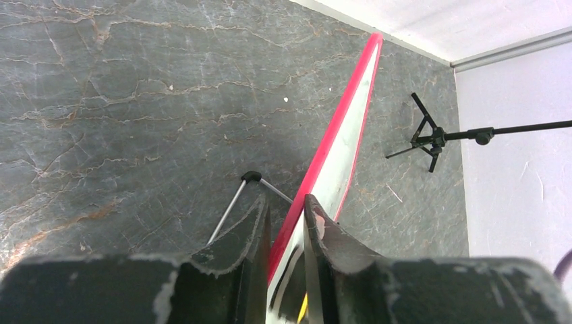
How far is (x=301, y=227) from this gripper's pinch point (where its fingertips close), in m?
0.019

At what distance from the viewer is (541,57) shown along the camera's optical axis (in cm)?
70.7

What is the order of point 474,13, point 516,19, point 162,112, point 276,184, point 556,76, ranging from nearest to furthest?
point 162,112 < point 276,184 < point 474,13 < point 516,19 < point 556,76

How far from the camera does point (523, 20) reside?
61.8 centimetres

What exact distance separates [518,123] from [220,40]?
780mm

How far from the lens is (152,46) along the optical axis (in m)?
0.300

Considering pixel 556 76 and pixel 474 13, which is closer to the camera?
pixel 474 13

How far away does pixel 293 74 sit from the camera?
42.3 cm

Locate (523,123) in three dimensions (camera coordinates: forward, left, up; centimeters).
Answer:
(73.7, -59.5, 10.0)

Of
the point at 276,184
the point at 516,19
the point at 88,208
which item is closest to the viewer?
the point at 88,208

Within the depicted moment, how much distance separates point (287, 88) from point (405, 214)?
1.216ft

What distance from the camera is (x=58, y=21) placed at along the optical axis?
25.1cm

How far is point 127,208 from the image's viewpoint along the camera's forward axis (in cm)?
27.7

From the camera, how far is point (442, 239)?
2.321 feet

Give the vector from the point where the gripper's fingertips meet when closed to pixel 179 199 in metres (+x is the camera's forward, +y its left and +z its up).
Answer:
(0.160, 0.117, -0.020)

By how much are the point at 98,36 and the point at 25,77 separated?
69 mm

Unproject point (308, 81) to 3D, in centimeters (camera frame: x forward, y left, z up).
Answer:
(44.3, -2.7, 12.4)

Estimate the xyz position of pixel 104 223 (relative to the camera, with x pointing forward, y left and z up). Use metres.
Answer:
(0.264, 0.171, -0.055)

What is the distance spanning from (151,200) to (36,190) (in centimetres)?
8.9

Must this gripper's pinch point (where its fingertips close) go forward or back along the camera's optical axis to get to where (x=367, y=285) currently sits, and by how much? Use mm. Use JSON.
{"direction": "back", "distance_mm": 113}

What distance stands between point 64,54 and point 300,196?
0.830 ft

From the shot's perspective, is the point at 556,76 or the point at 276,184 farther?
the point at 556,76

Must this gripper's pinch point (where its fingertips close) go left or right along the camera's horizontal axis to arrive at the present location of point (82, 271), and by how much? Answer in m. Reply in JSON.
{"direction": "left", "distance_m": 0.022}

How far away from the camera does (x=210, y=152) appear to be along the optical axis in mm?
335

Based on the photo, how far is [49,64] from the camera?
0.245m

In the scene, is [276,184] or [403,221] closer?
[276,184]

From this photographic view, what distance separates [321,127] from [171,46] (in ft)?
0.779
